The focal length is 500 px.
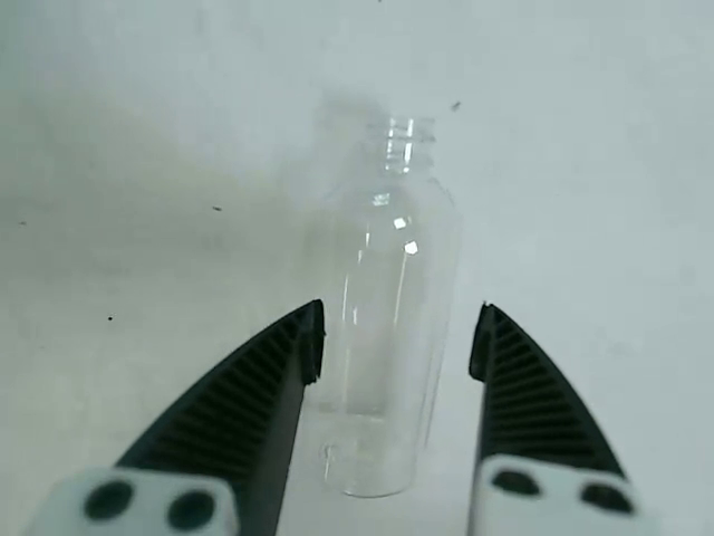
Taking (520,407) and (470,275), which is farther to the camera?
(470,275)

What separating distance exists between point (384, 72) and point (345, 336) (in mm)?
90

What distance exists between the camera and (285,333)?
122 millimetres

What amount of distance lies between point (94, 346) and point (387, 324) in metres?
0.10

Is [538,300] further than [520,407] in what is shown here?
Yes

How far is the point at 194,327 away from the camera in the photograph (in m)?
0.18

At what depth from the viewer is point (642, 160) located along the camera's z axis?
0.17 meters

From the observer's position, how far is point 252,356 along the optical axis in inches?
4.37

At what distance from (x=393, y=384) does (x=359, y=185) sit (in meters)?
0.07

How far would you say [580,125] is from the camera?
164 mm

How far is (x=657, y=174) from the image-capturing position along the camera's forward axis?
0.557ft

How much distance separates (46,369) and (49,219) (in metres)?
0.06

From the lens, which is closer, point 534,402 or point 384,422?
point 534,402

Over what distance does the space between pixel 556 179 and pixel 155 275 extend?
13.9cm

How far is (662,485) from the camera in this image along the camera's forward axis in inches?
8.09

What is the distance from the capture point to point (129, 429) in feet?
0.61

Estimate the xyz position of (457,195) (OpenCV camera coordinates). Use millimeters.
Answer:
(30, -24, 168)

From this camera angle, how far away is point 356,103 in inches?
6.24

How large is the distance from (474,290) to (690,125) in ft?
0.29

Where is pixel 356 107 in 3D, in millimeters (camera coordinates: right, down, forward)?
(-4, -51, 159)

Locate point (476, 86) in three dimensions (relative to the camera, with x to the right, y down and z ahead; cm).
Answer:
(3.4, -5.7, 15.9)
